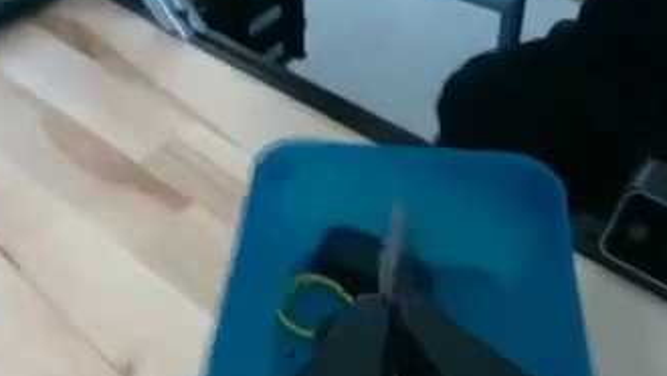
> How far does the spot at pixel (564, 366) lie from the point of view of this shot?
0.225 metres.
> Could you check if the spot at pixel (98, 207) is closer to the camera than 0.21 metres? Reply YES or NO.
NO.
